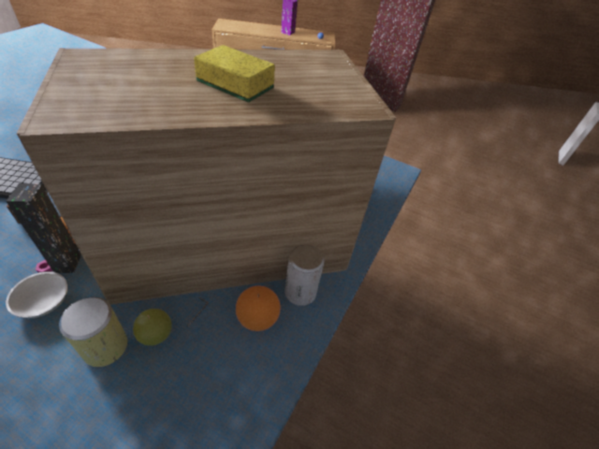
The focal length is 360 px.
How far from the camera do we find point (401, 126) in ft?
8.863

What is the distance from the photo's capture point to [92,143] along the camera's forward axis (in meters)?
0.450

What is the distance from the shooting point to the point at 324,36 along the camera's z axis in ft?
7.918

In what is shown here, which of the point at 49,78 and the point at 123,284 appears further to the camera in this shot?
the point at 123,284

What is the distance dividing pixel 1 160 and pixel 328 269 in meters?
0.880

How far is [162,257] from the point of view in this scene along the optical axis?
24.91 inches

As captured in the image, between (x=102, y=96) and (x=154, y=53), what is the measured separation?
0.161 m

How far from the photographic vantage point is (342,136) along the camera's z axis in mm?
534

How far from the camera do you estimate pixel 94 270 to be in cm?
61.5

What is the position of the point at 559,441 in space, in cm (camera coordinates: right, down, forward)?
(93.0, 77.6, 128.3)

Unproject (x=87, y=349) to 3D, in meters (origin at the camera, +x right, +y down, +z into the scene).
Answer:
(-0.331, 0.195, 0.560)

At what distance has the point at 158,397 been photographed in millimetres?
590

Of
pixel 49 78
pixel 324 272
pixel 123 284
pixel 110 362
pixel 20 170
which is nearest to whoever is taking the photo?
pixel 49 78

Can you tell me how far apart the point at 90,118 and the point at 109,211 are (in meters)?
0.139

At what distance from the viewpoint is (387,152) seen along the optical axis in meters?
2.441

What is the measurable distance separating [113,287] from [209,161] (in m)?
0.332

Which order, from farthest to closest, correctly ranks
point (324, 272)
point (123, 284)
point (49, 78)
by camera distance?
point (324, 272) > point (123, 284) > point (49, 78)

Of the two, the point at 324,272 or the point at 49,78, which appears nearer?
the point at 49,78

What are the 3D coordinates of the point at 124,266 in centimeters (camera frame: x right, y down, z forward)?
(-30.5, 7.3, 62.5)

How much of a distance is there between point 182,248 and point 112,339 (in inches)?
7.14

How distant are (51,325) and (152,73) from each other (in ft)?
1.590

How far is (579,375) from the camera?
1.463 metres
